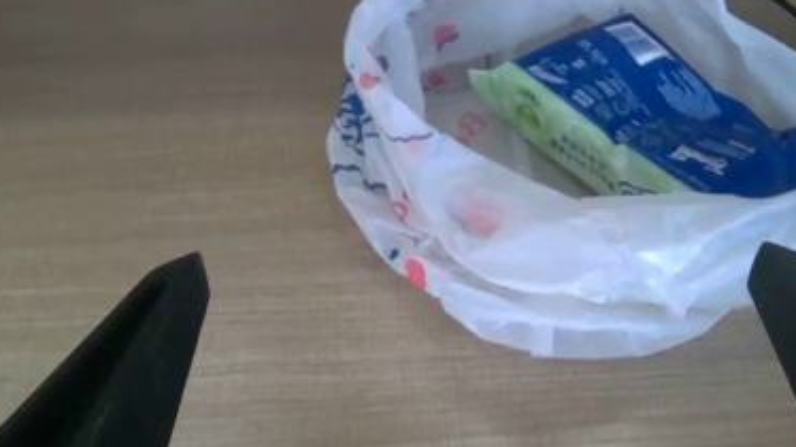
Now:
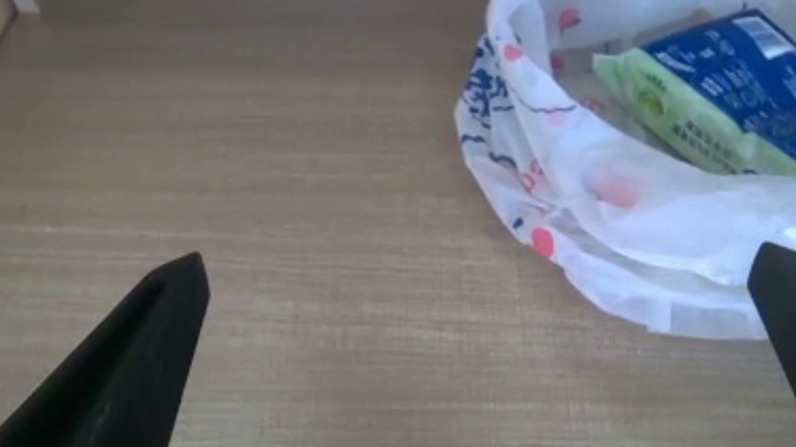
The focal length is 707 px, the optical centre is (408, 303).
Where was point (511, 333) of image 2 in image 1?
[392, 369]
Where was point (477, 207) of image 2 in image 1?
[354, 239]
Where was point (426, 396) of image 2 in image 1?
[303, 445]
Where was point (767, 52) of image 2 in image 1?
[639, 58]
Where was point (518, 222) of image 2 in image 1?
[393, 252]
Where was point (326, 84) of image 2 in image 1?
[200, 118]
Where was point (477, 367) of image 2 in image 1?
[356, 408]
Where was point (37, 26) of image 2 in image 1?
out of view
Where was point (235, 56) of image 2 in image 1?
[104, 95]
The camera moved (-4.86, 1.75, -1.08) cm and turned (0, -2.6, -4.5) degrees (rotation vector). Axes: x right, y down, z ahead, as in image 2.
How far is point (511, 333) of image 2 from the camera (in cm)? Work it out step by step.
In image 1: (392, 369)
Lens distortion: small
Corrected for the turn = (392, 369) rotated by (0, 2.6, 4.5) degrees = (419, 369)
Shift in x = 419 - 511 = -92 px
Pixels from centre = 419 - 408 = 11 px
Depth = (focal length × move right - pixels from centre × move ahead) / shift = (707 × (-4.86) - 11 × (-1.08)) / (-92) = (-3436.02 - (-11.88)) / (-92) = -3424.14 / (-92) = 37.2 cm
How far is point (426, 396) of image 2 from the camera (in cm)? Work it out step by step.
In image 1: (303, 445)
Lens distortion: small
Corrected for the turn = (303, 445) rotated by (0, 2.6, 4.5) degrees = (325, 437)
Shift in x = 325 - 426 = -101 px
Pixels from centre = 325 - 408 = -83 px
Depth = (focal length × move right - pixels from centre × move ahead) / shift = (707 × (-4.86) - (-83) × (-1.08)) / (-101) = (-3436.02 - 89.64) / (-101) = -3525.66 / (-101) = 34.9 cm
